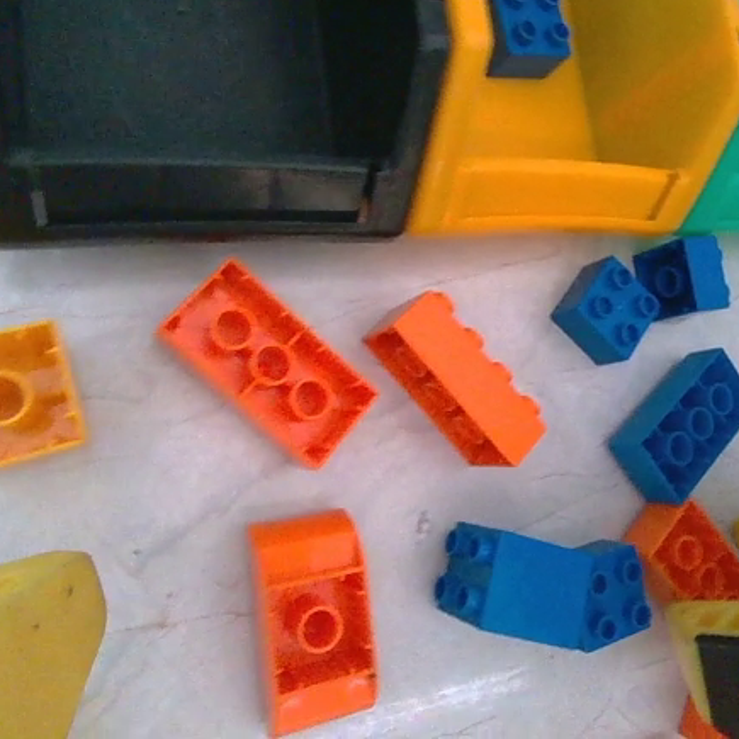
Input: Which side edge of the image does the orange brick at column 432, row 355 manage to be nearer to than the blue brick at column 666, row 445, left or right?
Output: left
Input: Cutting the print down the middle and keeping only the left piece, would you still have most of the blue brick at column 666, row 445?
Output: no
